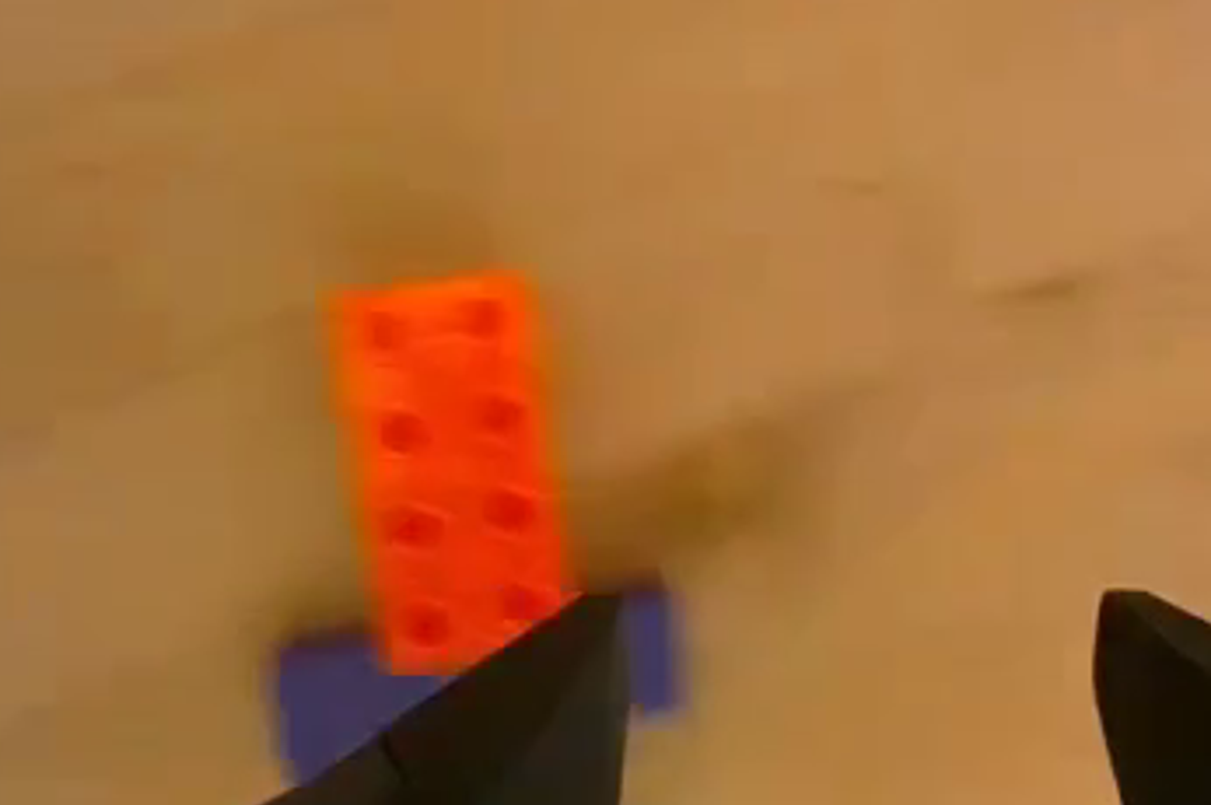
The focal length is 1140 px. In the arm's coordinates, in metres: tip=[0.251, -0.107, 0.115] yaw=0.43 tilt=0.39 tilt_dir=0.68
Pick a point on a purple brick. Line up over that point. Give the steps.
Purple brick: at (351, 705)
Where the gripper would land: (550, 394)
Offset right in the picture ≈ -0.043 m
Offset up in the picture ≈ -0.054 m
Picture right, in the arm's axes = (cos(yaw), sin(yaw)) = (cos(0.43), sin(0.43)) = (0.909, 0.417)
Picture up, in the arm's axes = (-sin(yaw), cos(yaw)) = (-0.417, 0.909)
Move = offset right × picture right + offset up × picture up = -0.043 × (0.909, 0.417) + (-0.054) × (-0.417, 0.909) = (-0.017, -0.067) m
Goal = tip + move = (0.251, -0.107) + (-0.017, -0.067) = (0.234, -0.174) m
Distance to move = √((-0.017)² + (-0.067)²) = 0.069 m
Already lined up (within 0.02 m)? 0.069 ≥ 0.02, so no
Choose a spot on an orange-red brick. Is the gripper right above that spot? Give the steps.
Orange-red brick: at (442, 470)
Where the gripper would land: (550, 394)
Offset right in the picture ≈ -0.026 m
Offset up in the picture ≈ -0.006 m
Picture right, in the arm's axes = (cos(yaw), sin(yaw)) = (cos(0.43), sin(0.43)) = (0.909, 0.417)
Picture up, in the arm's axes = (-sin(yaw), cos(yaw)) = (-0.417, 0.909)
Move = offset right × picture right + offset up × picture up = -0.026 × (0.909, 0.417) + (-0.006) × (-0.417, 0.909) = (-0.021, -0.016) m
Goal = tip + move = (0.251, -0.107) + (-0.021, -0.016) = (0.230, -0.123) m
Distance to move = √((-0.021)² + (-0.016)²) = 0.026 m
Lined up (within 0.02 m)? 0.026 ≥ 0.02, so no
